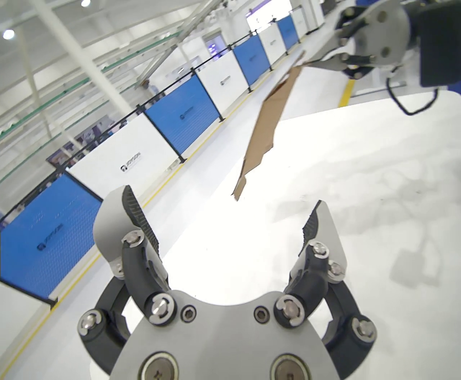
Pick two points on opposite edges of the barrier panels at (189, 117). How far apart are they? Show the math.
Physical size ≈ 89.3 cm
Endpoints: (170, 93), (201, 133)
Size in the image = √((201 − 170)² + (133 − 93)²) = 51 px
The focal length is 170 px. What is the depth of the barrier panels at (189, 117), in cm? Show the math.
Depth = focal length × physical size ÷ size in the image = 170 × 89.3 ÷ 51 = 297.7 cm
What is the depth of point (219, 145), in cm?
288.9
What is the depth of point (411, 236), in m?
0.237
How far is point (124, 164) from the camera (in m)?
2.625
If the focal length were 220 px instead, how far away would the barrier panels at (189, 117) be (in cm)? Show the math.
Depth = focal length × physical size ÷ size in the image = 220 × 89.3 ÷ 51 = 385.2 cm
